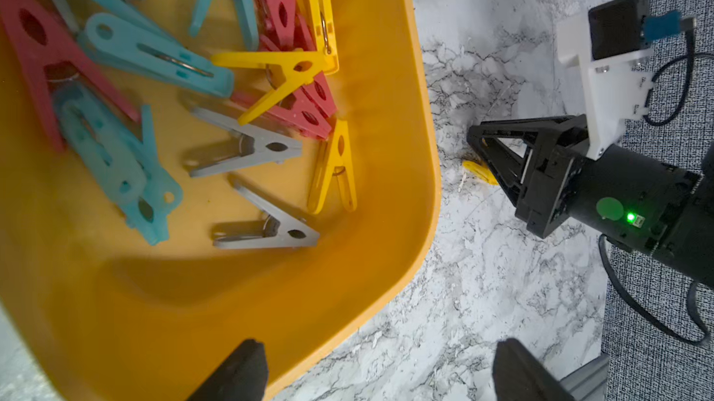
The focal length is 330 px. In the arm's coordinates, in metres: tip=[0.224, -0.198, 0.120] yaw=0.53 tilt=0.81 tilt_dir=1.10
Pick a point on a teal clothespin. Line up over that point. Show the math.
Teal clothespin: at (119, 45)
Where the gripper would land: (242, 260)
Offset right in the image ≈ -0.048 m
Offset up in the image ≈ 0.092 m
Image right, in the arm's axes = (cos(yaw), sin(yaw)) = (cos(0.53), sin(0.53)) = (0.863, 0.506)
Image up, in the arm's axes = (-sin(yaw), cos(yaw)) = (-0.506, 0.863)
Move = offset right × image right + offset up × image up = -0.048 × (0.863, 0.506) + 0.092 × (-0.506, 0.863) = (-0.088, 0.055) m
New position = tip + move = (0.224, -0.198) + (-0.088, 0.055) = (0.136, -0.143) m
Length of the move = √((-0.088)² + 0.055²) = 0.104 m
Lined up before the move (within 0.02 m)? 0.104 ≥ 0.02, so no
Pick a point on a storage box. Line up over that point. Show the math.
Storage box: at (128, 316)
Where the gripper would land: (242, 260)
Offset right in the image ≈ -0.049 m
Offset up in the image ≈ -0.008 m
Image right, in the arm's axes = (cos(yaw), sin(yaw)) = (cos(0.53), sin(0.53)) = (0.863, 0.506)
Image up, in the arm's axes = (-sin(yaw), cos(yaw)) = (-0.506, 0.863)
Move = offset right × image right + offset up × image up = -0.049 × (0.863, 0.506) + (-0.008) × (-0.506, 0.863) = (-0.038, -0.032) m
New position = tip + move = (0.224, -0.198) + (-0.038, -0.032) = (0.186, -0.230) m
Length of the move = √((-0.038)² + (-0.032)²) = 0.050 m
Lined up before the move (within 0.02 m)? 0.050 ≥ 0.02, so no
